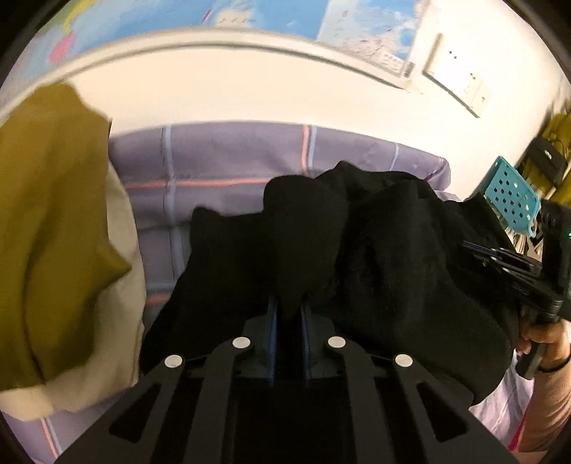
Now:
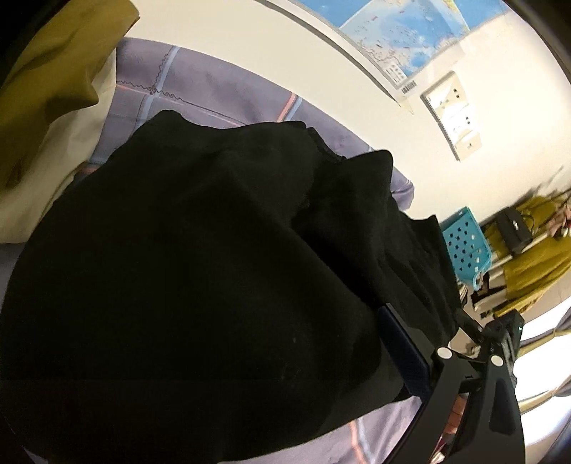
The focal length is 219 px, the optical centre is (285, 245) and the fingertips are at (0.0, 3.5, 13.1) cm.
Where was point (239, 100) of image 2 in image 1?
[256, 154]
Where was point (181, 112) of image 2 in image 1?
[211, 202]
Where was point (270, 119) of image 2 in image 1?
[294, 161]
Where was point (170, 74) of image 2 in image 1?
[175, 155]
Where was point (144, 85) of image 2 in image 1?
[155, 176]
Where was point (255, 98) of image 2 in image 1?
[271, 146]
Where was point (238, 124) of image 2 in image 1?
[266, 179]
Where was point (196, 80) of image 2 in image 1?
[204, 151]
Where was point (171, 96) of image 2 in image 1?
[187, 177]
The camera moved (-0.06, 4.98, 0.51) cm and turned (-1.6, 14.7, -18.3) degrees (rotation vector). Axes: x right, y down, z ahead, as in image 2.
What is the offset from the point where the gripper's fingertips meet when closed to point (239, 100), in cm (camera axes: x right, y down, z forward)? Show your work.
Match in image 1: (256, 154)
Lens distortion: too large to triangulate
Estimated depth ≈ 22.5 cm
Right of the camera ≈ -5.7 cm
Down from the camera ≈ -18.1 cm
Offset = (right, down, depth) − fingertips = (-5.7, -18.1, 22.5) − (0.0, 3.5, 13.1) = (-5.7, -21.6, 9.4) cm
Between the fingers? no
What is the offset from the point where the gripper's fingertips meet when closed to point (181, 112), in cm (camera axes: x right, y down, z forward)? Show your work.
Match in image 1: (211, 202)
Lens distortion: too large to triangulate
Estimated depth ≈ 16.5 cm
Right of the camera ≈ -10.0 cm
Down from the camera ≈ -12.8 cm
Offset = (right, down, depth) − fingertips = (-10.0, -12.8, 16.5) − (0.0, 3.5, 13.1) = (-10.0, -16.3, 3.4) cm
Between the fingers? no
